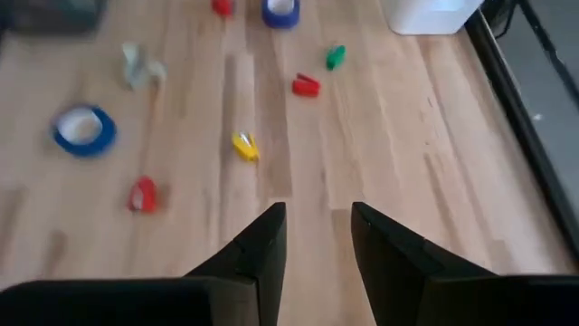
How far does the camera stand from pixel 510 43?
167.9cm

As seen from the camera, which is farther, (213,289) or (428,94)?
(428,94)

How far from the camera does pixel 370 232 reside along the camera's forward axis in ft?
0.28

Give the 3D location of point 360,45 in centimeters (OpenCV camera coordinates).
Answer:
(10.5, -18.7, 46.5)

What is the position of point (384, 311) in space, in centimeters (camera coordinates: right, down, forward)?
(2.4, 4.0, 7.8)

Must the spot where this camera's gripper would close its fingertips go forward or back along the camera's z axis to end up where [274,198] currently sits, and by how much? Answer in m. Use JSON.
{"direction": "forward", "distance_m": 0.241}

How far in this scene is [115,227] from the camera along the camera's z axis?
325 millimetres

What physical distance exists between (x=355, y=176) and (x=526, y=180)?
23.0 centimetres

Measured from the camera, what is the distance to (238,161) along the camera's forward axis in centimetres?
36.8

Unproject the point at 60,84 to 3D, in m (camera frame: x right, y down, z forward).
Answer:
(-0.325, -0.109, 0.401)

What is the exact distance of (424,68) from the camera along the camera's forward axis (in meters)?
0.45

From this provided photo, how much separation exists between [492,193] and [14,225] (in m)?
0.56

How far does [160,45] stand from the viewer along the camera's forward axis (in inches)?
17.33

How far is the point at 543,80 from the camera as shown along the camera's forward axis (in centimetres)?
157.8

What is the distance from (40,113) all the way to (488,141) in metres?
0.60

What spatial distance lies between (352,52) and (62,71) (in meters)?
0.42

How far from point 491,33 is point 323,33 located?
0.913 feet

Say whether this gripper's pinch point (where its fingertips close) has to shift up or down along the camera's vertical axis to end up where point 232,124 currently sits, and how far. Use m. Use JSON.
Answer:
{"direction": "up", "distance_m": 0.070}

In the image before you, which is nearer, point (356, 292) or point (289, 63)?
point (356, 292)

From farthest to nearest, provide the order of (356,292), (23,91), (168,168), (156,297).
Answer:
(23,91) → (168,168) → (356,292) → (156,297)

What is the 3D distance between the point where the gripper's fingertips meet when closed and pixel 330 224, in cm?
24.0

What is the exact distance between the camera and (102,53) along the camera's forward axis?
428mm

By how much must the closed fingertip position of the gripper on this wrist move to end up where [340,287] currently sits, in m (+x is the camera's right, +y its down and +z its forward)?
(0.039, 0.115, 0.204)

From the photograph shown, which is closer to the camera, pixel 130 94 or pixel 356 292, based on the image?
pixel 356 292

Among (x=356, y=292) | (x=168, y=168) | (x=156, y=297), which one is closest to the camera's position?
(x=156, y=297)

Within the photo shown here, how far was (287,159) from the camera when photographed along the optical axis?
37.3cm

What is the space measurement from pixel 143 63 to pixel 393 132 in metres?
0.37
